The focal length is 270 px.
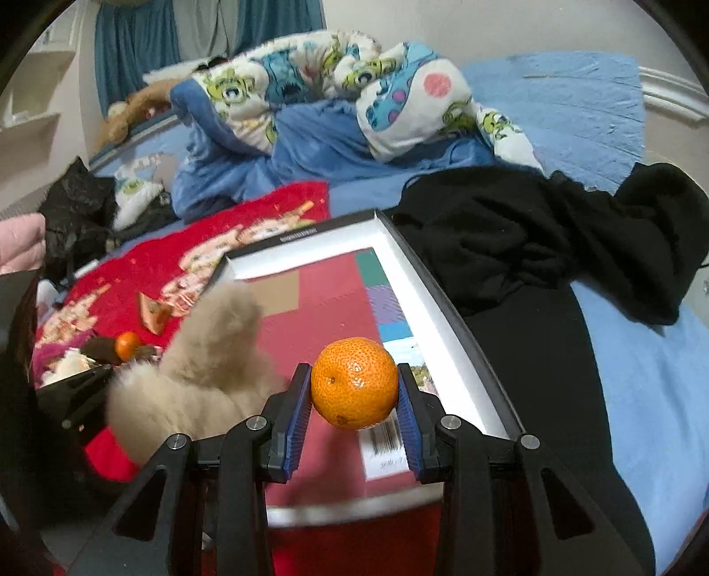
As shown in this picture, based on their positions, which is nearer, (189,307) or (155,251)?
(189,307)

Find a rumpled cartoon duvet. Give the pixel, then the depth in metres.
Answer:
(332, 97), 0.845 metres

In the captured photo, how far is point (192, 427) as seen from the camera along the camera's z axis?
0.094 metres

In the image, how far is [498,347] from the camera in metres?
0.180

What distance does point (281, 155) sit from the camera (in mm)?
743

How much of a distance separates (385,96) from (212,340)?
0.779m

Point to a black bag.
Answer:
(75,208)

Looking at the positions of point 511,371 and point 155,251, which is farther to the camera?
point 155,251

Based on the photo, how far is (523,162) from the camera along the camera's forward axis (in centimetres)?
51.7

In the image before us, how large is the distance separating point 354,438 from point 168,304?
0.337 meters

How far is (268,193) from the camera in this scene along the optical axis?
685mm

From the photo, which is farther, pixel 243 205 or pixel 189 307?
pixel 243 205

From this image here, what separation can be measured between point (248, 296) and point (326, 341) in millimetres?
111

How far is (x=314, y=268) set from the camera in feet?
0.998

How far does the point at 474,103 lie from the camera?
0.588 meters

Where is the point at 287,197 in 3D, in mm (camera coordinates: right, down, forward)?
(-160, -251, 620)

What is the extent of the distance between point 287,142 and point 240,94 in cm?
24.1

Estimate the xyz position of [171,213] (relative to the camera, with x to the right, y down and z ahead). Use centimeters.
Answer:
(-71.9, -34.3, 86.8)

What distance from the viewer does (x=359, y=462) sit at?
5.21 inches

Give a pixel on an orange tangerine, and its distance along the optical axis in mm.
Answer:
[354, 383], 97 mm
